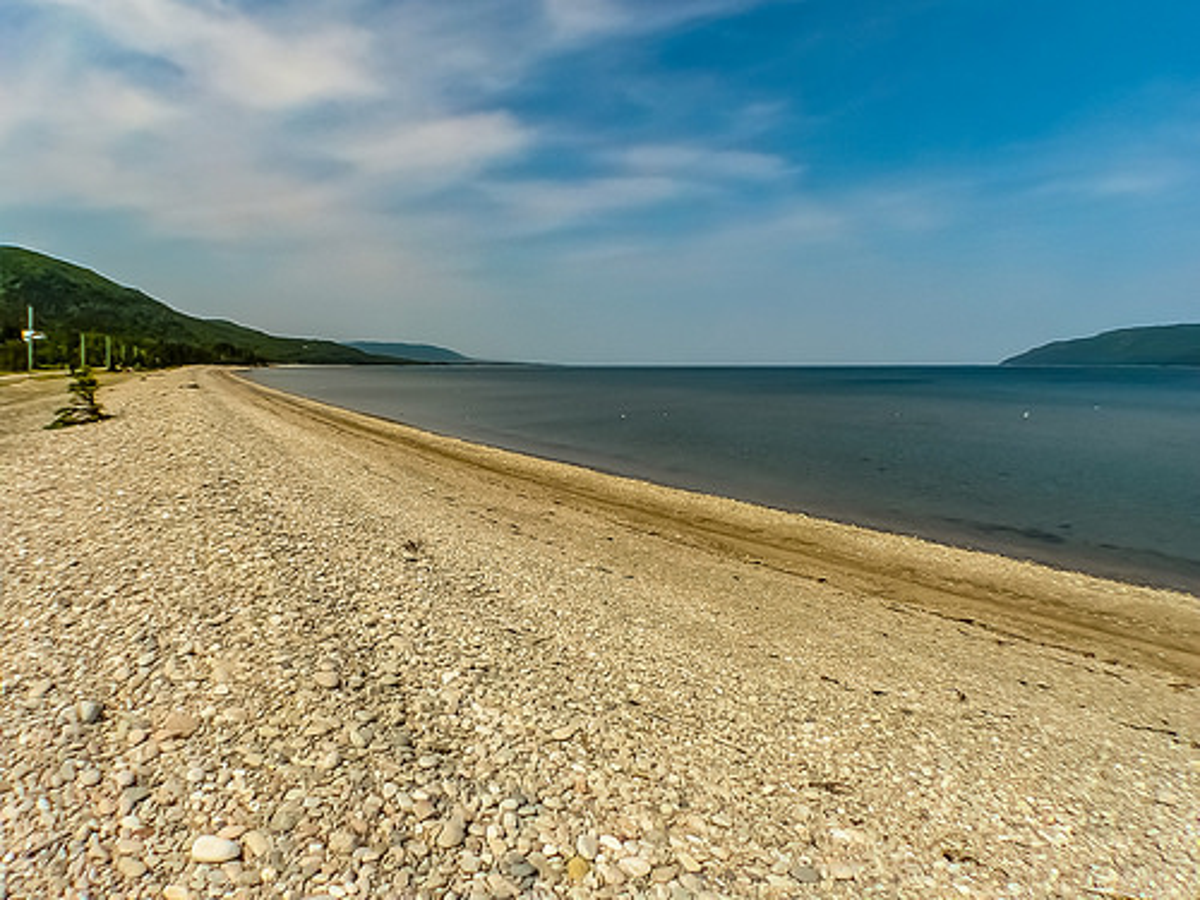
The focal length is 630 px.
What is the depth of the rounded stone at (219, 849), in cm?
461.3
